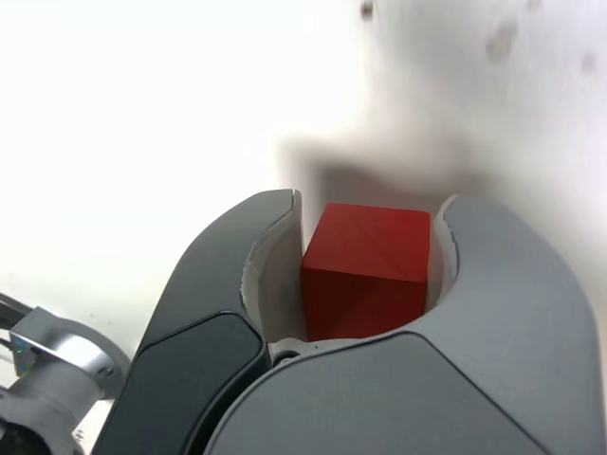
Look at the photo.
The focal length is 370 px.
> Figure out whether the red cube at (369,270) or the spot at (235,138) is nearer the camera. Format: JSON
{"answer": "red cube at (369,270)"}
> The red cube at (369,270) and the spot at (432,129): distance? (in centimeters) Round it. Format: JSON
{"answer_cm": 8}
> Looking at this photo, what's the depth of the spot at (134,342)? (in centimeters) Round it. Format: JSON
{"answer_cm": 32}
> Tell me if the spot at (188,204) is beyond 10cm from the camera. Format: JSON
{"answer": true}
> the depth at the spot at (55,390)? (in centimeters) Round it. Format: JSON
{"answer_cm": 30}
> does the spot at (480,282) sit further than 3.9cm away from the lens
Format: JSON
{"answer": true}
